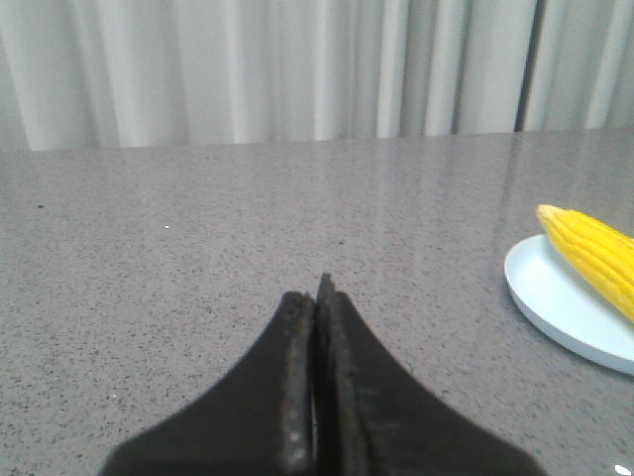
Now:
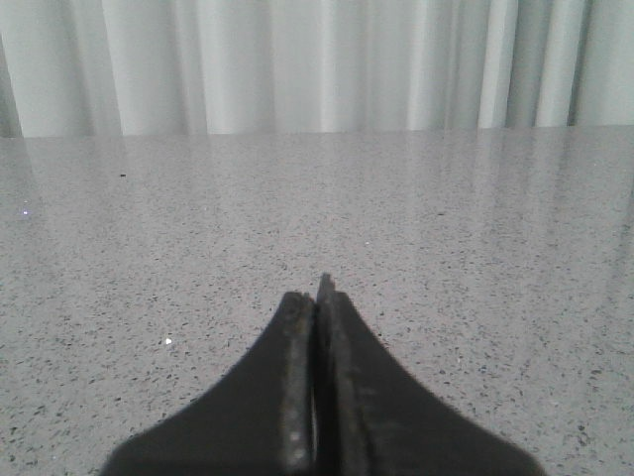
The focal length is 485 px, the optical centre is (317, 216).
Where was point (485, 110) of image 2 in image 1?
[382, 120]
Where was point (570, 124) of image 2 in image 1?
[453, 132]
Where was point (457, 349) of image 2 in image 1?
hidden
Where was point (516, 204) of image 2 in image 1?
[403, 227]
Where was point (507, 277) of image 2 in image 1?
[392, 305]
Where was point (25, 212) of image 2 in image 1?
out of view
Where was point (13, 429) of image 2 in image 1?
out of view
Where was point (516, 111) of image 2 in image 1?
[409, 119]
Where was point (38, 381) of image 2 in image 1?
[7, 447]
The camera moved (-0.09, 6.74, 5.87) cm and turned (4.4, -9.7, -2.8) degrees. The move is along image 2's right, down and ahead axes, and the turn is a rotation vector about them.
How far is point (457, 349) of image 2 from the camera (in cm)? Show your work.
Match in image 1: hidden, so can't triangulate
Depth ~ 25.0 cm
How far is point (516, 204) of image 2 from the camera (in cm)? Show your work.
Match in image 1: (403, 227)
Lens distortion: small
With the camera's turn undone = (403, 227) rotated by (-4.4, 9.7, 2.8) degrees = (490, 272)
Shift in y = 272 - 204 = 68 px
Pixels from centre = 272 - 216 = 56 px
Depth = (focal length * move down - pixels from centre * move ahead) / shift = (485 * 6.74 - 56 * 5.87) / 68 = (3268.9 - 328.72) / 68 = 2940.18 / 68 = 43.2 cm
